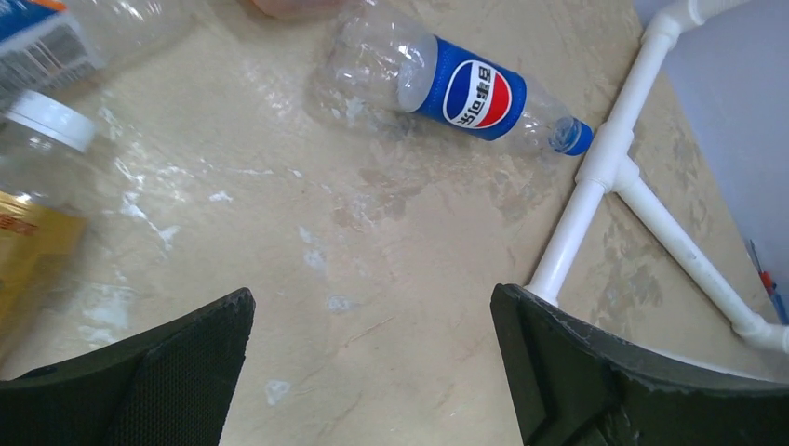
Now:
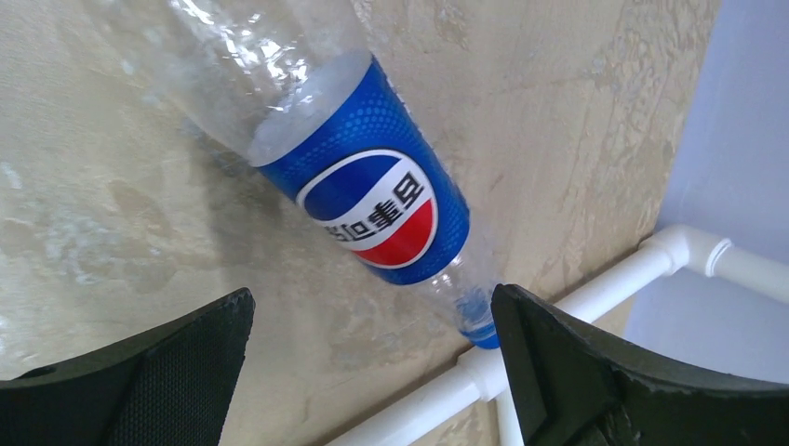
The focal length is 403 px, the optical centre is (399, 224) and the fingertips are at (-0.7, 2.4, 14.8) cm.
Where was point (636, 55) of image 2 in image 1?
out of view
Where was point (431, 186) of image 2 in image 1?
[492, 67]
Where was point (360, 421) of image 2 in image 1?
[546, 250]
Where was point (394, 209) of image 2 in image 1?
[485, 85]
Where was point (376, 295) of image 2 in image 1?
[502, 166]
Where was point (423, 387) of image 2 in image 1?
[565, 211]
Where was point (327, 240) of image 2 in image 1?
[457, 147]
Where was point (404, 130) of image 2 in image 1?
[465, 51]
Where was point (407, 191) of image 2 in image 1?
[485, 74]
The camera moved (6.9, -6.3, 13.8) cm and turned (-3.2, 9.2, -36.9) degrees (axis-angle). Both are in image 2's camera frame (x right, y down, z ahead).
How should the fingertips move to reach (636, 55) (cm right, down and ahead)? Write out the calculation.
Same point in image 1: out of view, so can't triangulate
Depth by eye ≈ 26.0 cm
Right of the camera ≈ 15.5 cm
Down from the camera ≈ -11.1 cm
From the fingertips = (right, down, depth) - fingertips = (15.5, -11.1, 26.0) - (-0.7, 2.4, 14.8) = (16.2, -13.5, 11.2) cm
If I closed now, would that point be between the fingertips? no
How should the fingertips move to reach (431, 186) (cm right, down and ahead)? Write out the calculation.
Same point in image 1: (492, 67)
Lens distortion: small
With the camera's turn undone = (492, 67) rotated by (3.2, -9.2, 36.9) degrees = (511, 115)
Disparity in x = 511 - 431 = 80 px
Pixels from centre = 511 - 399 = 112 px
Depth = (focal length * move right - pixels from centre * move ahead) / disparity = (403 * 6.9 - 112 * 13.8) / 80 = (2780.7 - 1545.6) / 80 = 1235.1 / 80 = 15.4 cm
Right of the camera = (x - centre x) * depth / focal length = (431 - 399) * 15.4 / 403 = 1.2 cm
Down from the camera = (y - centre y) * depth / focal length = (186 - 224) * 15.4 / 403 = -1.5 cm
From the fingertips = (right, down, depth) - fingertips = (1.2, -1.5, 15.4) - (-0.7, 2.4, 14.8) = (1.9, -3.9, 0.6) cm
If I closed now, would that point be between the fingertips? no
